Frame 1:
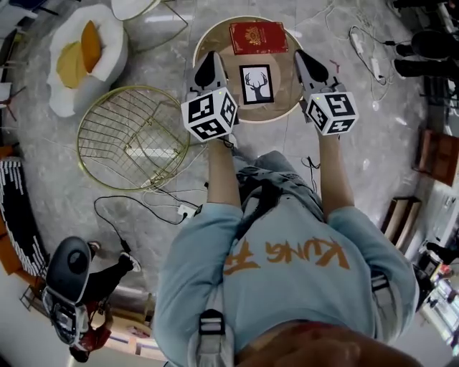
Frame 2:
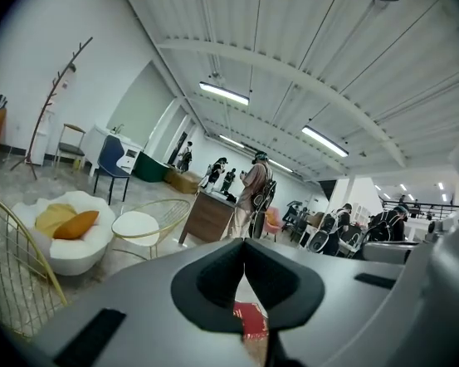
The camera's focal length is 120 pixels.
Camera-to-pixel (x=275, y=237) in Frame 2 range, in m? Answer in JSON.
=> {"result_m": 3.05}
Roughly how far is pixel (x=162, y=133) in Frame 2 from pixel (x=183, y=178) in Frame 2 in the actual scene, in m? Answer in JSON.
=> {"result_m": 1.46}
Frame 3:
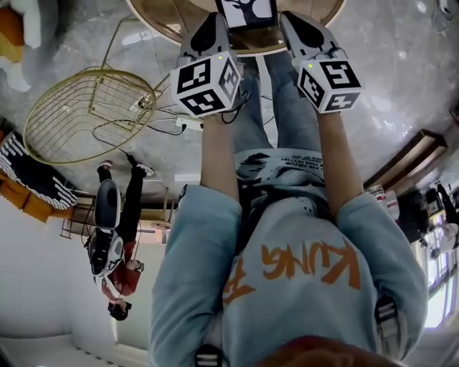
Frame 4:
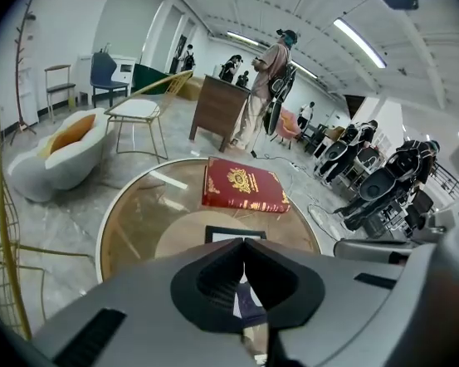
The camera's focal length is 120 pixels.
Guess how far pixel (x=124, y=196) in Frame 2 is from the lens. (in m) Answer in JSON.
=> {"result_m": 1.57}
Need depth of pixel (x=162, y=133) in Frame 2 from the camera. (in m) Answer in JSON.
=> {"result_m": 3.30}
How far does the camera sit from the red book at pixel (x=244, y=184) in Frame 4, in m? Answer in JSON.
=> {"result_m": 0.37}
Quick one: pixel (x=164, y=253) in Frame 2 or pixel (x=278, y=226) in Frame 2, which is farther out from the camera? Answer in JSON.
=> {"result": "pixel (x=278, y=226) in Frame 2"}
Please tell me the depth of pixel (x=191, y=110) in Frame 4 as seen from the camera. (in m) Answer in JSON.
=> {"result_m": 2.30}
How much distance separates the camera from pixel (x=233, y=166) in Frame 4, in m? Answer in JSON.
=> {"result_m": 0.41}
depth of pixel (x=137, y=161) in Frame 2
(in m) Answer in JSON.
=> {"result_m": 2.72}
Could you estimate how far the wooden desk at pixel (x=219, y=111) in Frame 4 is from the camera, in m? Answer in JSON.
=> {"result_m": 1.15}
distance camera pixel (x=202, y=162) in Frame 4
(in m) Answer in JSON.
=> {"result_m": 0.43}
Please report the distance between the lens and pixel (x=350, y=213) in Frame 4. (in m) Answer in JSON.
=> {"result_m": 1.31}
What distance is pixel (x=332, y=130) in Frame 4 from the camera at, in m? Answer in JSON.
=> {"result_m": 2.76}
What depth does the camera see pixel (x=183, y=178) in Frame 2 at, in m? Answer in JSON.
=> {"result_m": 3.63}
